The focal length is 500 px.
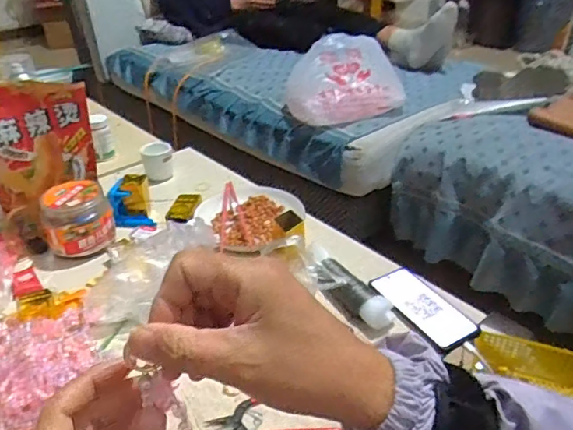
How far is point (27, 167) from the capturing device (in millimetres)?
836

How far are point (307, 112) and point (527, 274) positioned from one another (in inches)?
27.32

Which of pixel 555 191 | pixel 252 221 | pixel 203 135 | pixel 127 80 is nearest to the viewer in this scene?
pixel 252 221

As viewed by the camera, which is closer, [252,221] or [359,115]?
[252,221]

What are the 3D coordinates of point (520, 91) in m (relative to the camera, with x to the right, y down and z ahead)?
(0.660, -0.348, 1.406)

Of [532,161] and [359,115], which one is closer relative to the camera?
[532,161]

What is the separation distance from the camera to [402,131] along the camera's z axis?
140.6cm

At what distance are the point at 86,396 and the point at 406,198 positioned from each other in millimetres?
1188

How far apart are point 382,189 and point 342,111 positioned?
249 millimetres

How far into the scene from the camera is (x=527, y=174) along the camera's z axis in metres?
1.145

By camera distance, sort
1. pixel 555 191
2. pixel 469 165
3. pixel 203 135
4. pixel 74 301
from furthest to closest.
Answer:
1. pixel 203 135
2. pixel 469 165
3. pixel 555 191
4. pixel 74 301

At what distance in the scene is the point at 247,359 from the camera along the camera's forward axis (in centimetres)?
24.5

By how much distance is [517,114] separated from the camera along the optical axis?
124.1 centimetres

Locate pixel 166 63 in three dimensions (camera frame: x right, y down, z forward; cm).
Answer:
(-47.0, -59.6, 195.8)

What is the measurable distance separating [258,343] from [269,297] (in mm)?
23

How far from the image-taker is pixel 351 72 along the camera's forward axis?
1423 millimetres

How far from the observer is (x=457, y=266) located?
1.331 metres

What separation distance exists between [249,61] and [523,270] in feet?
3.931

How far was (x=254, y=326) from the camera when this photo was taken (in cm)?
25.2

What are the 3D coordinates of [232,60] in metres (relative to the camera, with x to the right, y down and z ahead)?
(-0.203, -0.581, 1.871)

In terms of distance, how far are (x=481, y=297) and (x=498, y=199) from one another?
0.935ft

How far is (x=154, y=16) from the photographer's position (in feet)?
7.230
